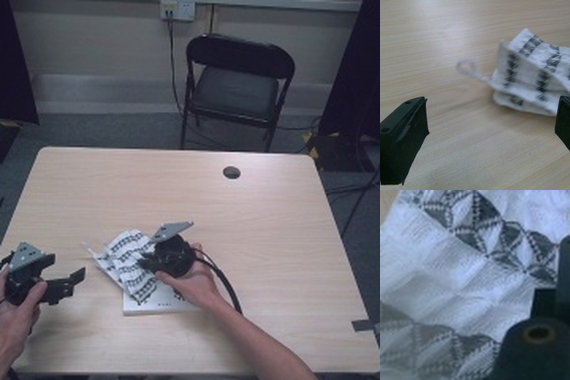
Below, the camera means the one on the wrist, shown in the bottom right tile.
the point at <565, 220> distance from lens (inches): 4.4
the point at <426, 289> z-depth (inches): 4.2
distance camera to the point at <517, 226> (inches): 4.5
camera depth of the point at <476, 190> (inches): 4.6
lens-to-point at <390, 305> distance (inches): 4.1
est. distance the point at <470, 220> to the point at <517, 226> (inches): 0.5
